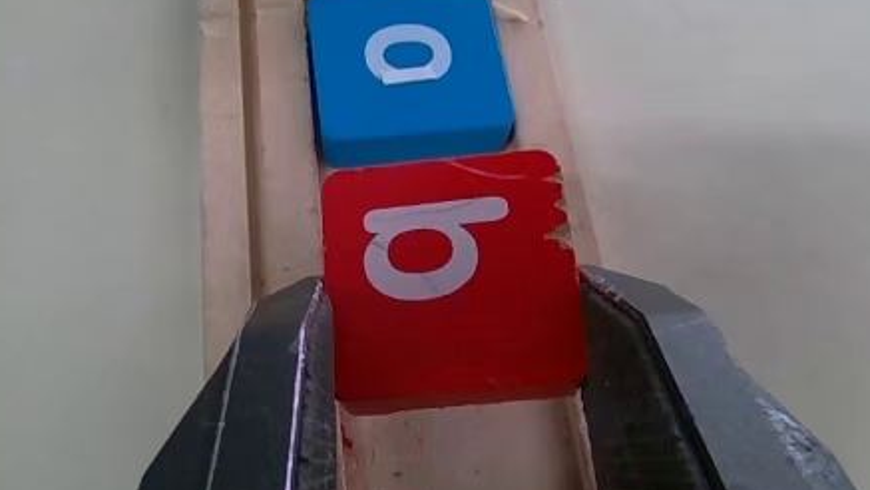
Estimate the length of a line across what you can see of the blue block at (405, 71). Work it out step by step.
Real span ≈ 3.1 cm
Edges: (313, 81), (503, 61)
Span in the image = √((503 - 313)² + (81 - 61)²) = 191 px
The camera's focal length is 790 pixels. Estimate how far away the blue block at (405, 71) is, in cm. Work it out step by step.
Depth = focal length × real span / span in the image = 790 × 3.1 / 191 = 12.8 cm
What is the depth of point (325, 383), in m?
0.084
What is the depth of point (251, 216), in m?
0.120
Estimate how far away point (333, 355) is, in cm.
9.3
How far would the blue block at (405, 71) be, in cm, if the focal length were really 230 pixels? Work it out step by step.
Depth = focal length × real span / span in the image = 230 × 3.1 / 191 = 3.7 cm
